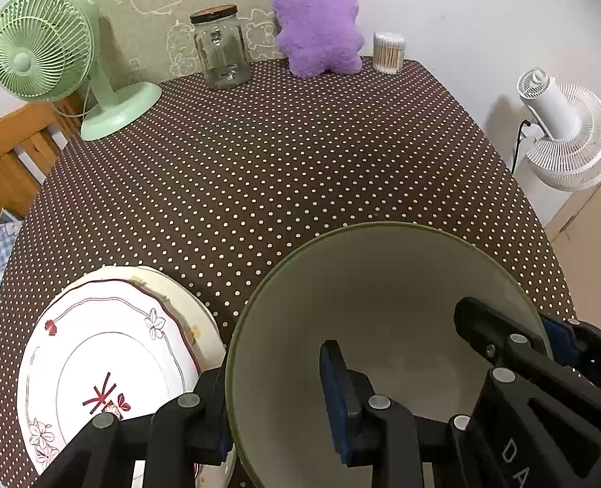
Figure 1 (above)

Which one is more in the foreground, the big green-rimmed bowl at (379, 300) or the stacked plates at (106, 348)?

the big green-rimmed bowl

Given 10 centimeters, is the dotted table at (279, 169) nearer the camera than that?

no

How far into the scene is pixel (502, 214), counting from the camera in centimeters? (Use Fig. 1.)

about 25.5 centimeters

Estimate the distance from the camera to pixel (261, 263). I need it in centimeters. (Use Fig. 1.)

about 23.3 centimeters

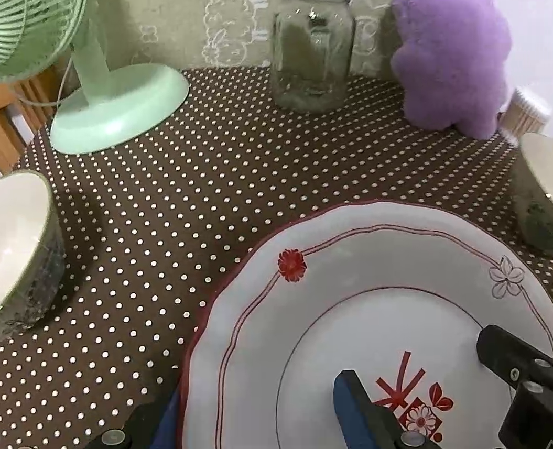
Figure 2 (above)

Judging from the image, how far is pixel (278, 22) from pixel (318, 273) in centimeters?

about 22.5 centimeters

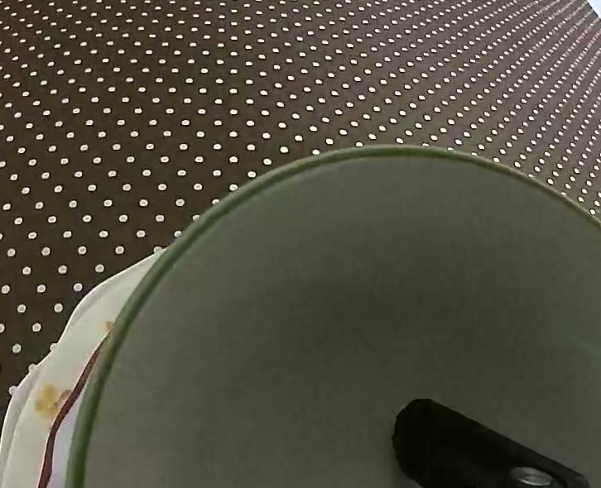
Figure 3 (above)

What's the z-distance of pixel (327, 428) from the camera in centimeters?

about 10.0 centimeters

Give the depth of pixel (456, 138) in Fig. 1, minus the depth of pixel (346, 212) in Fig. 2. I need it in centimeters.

18.7 centimeters

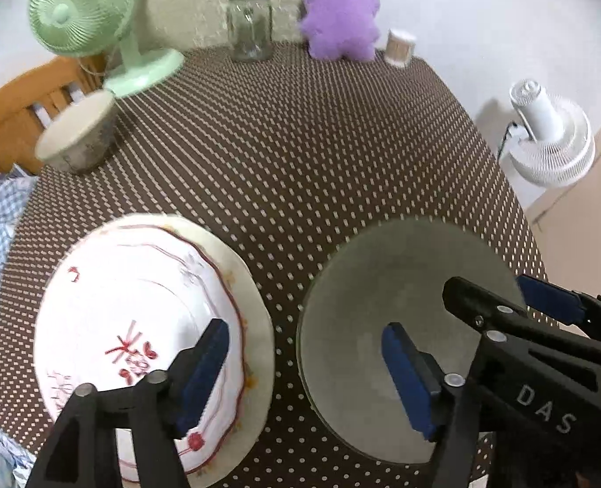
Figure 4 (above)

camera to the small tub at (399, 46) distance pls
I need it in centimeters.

about 37.4 centimeters

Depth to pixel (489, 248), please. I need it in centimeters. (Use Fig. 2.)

about 13.6 centimeters

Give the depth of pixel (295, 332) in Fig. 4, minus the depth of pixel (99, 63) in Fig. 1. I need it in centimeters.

-13.0 centimeters

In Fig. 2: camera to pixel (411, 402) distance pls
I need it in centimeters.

about 11.4 centimeters

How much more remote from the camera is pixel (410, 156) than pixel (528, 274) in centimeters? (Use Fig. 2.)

about 15.4 centimeters

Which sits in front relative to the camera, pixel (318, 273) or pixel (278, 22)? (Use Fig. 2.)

pixel (318, 273)

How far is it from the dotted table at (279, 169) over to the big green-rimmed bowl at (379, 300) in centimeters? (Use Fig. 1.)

about 20.0 centimeters

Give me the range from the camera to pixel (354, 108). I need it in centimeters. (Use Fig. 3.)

about 28.3 centimeters

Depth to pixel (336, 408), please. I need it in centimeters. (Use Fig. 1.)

about 7.7 centimeters

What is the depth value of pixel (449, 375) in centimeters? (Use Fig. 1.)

about 12.3 centimeters

